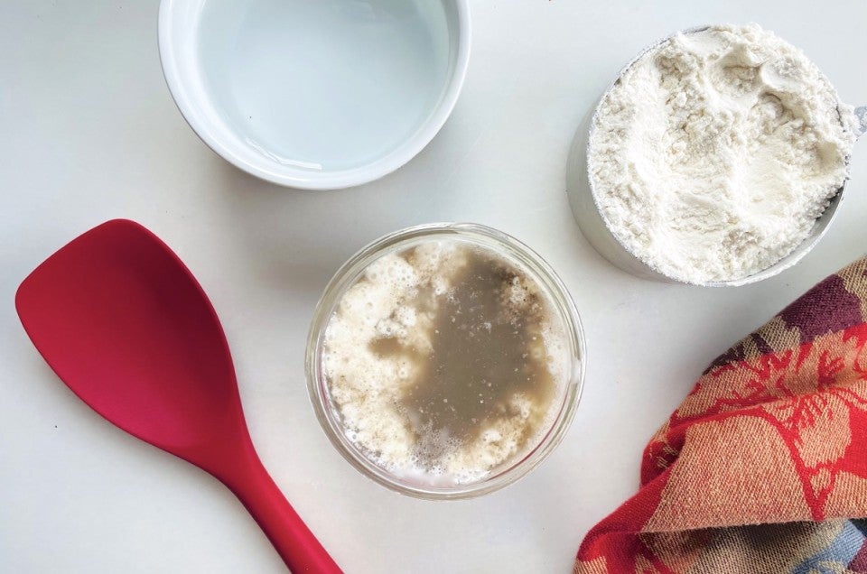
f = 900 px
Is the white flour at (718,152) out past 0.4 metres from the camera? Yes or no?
no
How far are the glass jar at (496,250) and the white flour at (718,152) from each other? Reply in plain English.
Estimated: 0.074 metres.
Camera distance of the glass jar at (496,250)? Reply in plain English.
That's 0.288 metres.
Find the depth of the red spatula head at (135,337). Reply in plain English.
The camera is 0.299 metres from the red spatula head at (135,337).
